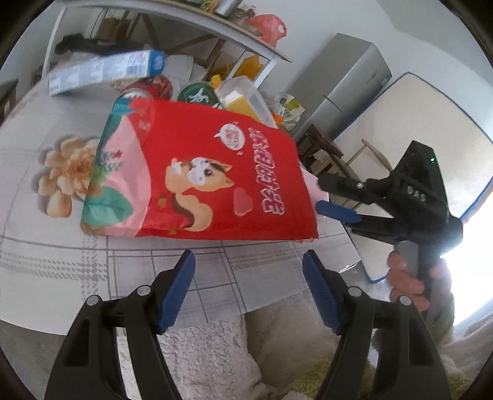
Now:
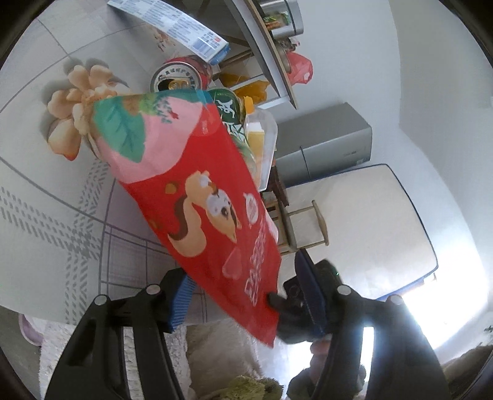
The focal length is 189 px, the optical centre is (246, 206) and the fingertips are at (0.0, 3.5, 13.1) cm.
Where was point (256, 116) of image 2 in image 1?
[229, 87]
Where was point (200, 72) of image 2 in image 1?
[144, 87]
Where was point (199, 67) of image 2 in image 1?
[142, 84]
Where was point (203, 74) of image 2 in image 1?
[148, 88]
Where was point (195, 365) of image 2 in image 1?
[273, 356]
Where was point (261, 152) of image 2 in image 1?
[254, 113]
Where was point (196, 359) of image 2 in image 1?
[270, 350]
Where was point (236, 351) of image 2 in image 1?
[311, 332]
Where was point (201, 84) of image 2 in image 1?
[151, 95]
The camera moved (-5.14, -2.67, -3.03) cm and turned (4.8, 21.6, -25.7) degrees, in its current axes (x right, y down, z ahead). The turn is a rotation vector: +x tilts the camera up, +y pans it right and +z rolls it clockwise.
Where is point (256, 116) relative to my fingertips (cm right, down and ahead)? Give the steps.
Same point in image 1: (229, 87)
Lens distortion: too large to triangulate
Depth ≈ 24.0 cm
Right of the camera ≈ 1.4 cm
Down from the camera ≈ -12.4 cm
Offset = (right, down, depth) - fingertips = (1.4, -12.4, 24.0) - (0.0, 3.5, 13.1) = (1.4, -15.9, 10.9) cm
Between the fingers? no
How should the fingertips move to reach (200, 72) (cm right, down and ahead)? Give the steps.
Same point in image 1: (144, 87)
Lens distortion: large, but it has little effect on this depth
Without the rotation = (144, 87) rotated by (-4.8, -21.6, 25.7) degrees = (120, 26)
Parallax in x = 120 - 200 = -80 px
Pixels from centre = 120 - 246 = -126 px
Depth = (focal length · move right - pixels from centre · move ahead) / parallax = (189 · (-5.14) - (-126) · (-3.03)) / (-80) = (-971.46 - 381.78) / (-80) = -1353.24 / (-80) = 16.9 cm
Right of the camera ≈ -5.2 cm
Down from the camera ≈ -15.2 cm
Offset = (right, down, depth) - fingertips = (-5.2, -15.2, 16.9) - (0.0, 3.5, 13.1) = (-5.2, -18.7, 3.8) cm
Between the fingers? no
